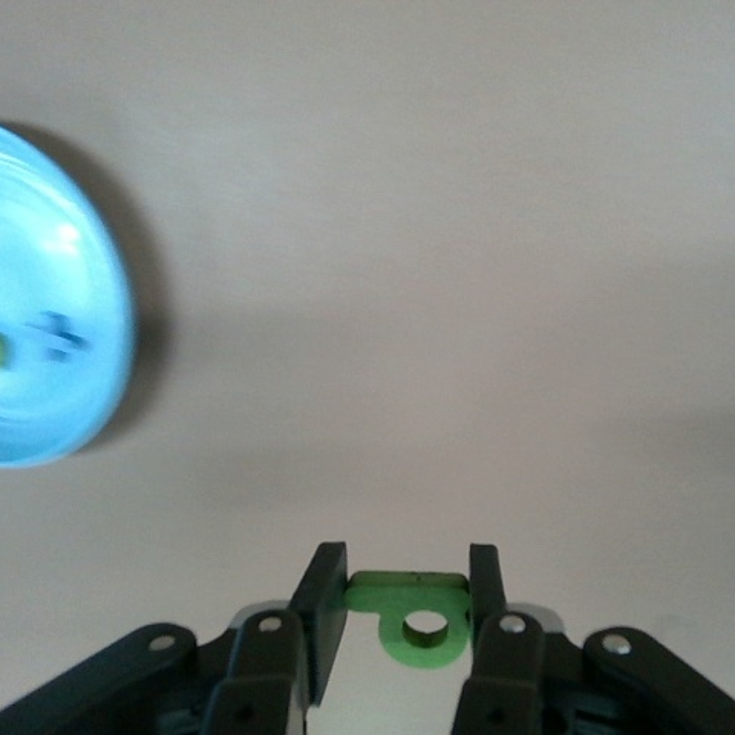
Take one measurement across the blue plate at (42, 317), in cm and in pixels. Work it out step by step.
Actual size ≈ 17.2 cm
Edge pixels: (41, 153), (41, 463)
Apparent size = 463 - 153 = 310 px
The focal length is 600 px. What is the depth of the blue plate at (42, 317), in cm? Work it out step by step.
Distance = focal length * actual size / apparent size = 600 * 17.2 / 310 = 33.3 cm
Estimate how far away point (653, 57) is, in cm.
27.6
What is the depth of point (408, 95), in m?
0.29
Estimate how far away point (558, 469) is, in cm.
33.3
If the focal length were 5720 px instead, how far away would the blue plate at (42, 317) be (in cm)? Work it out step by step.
Distance = focal length * actual size / apparent size = 5720 * 17.2 / 310 = 317.4 cm
